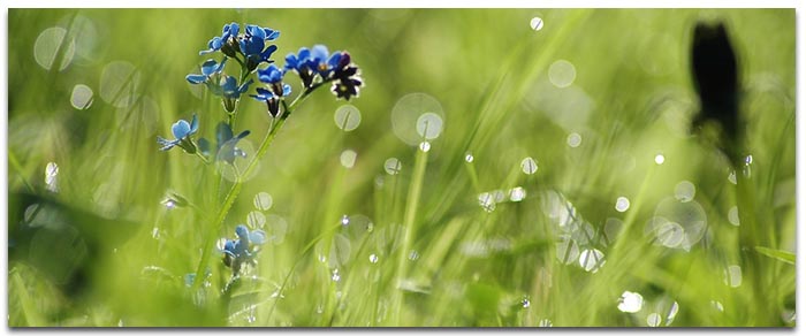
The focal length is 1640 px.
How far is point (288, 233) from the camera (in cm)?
33.8
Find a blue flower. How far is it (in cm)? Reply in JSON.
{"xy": [223, 144], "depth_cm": 28.4}
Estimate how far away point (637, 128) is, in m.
0.388
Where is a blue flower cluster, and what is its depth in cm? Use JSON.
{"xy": [242, 247], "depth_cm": 29.2}
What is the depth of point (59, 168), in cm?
32.1
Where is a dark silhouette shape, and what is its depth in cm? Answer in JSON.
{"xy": [716, 85], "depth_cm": 31.6}
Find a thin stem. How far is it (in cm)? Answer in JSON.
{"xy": [238, 181], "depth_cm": 28.0}
